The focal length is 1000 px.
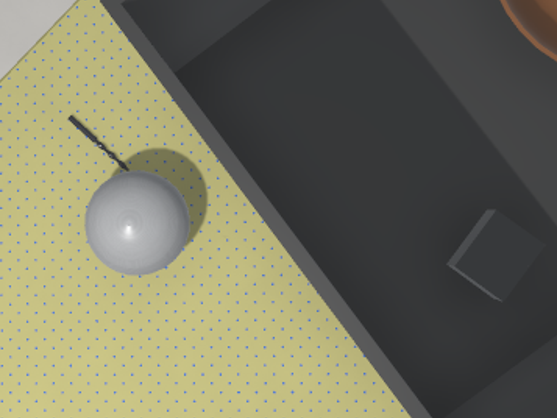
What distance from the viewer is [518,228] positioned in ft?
2.07

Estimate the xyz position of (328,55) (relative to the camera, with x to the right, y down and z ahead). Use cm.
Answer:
(3.3, -10.2, 66.3)

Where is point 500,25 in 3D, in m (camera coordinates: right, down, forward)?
(0.145, -0.120, 0.663)

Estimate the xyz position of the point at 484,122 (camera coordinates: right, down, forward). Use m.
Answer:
(0.134, -0.057, 0.662)

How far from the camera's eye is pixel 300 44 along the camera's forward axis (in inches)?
26.12

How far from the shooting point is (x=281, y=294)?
0.67 metres

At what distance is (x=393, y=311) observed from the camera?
66.1 centimetres

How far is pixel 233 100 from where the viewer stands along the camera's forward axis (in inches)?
26.11

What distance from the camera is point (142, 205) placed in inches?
23.70

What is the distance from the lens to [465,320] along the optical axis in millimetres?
661

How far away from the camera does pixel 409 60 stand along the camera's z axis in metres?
0.66

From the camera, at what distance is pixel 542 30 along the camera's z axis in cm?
64.0
